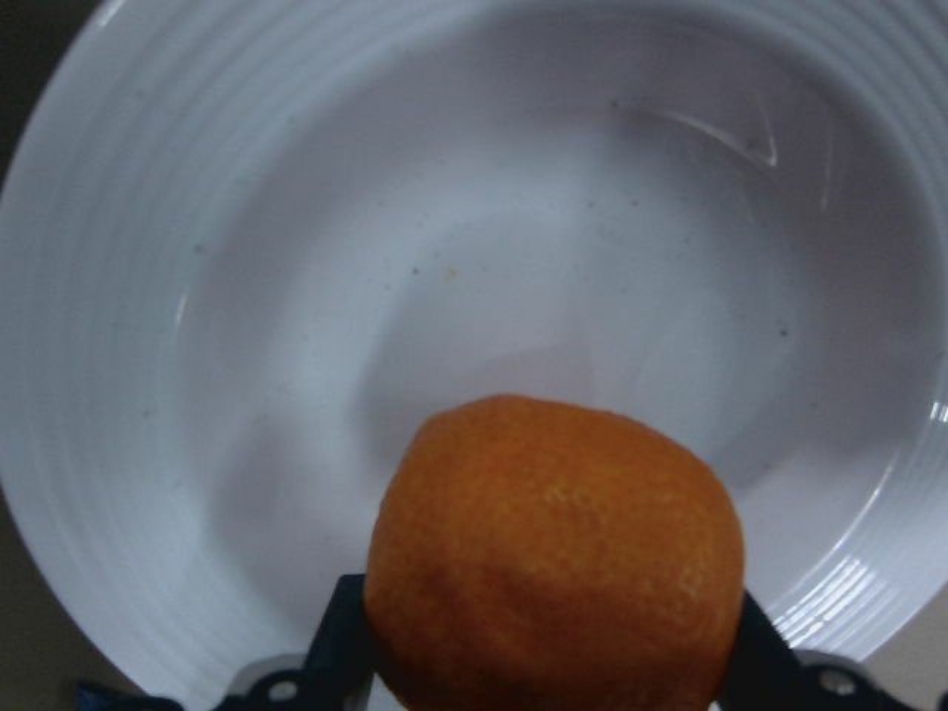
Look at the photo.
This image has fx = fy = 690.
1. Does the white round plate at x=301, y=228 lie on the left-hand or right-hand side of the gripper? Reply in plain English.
With the gripper as reference, the white round plate at x=301, y=228 sits to the left.
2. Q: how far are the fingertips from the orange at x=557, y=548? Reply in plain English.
Straight-line range from the fingertips to the orange at x=557, y=548: 4.3cm.
